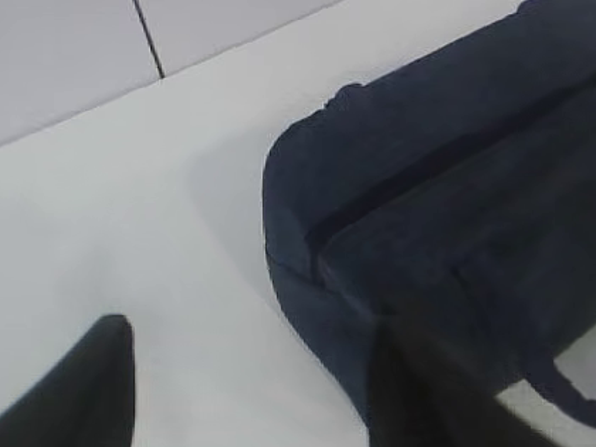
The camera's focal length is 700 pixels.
The camera sees the bag at (477, 189) at a depth of 31.6 cm.
Compared with the fingertips, the bag at (477, 189) sits off to the side by 10.5 cm to the right.
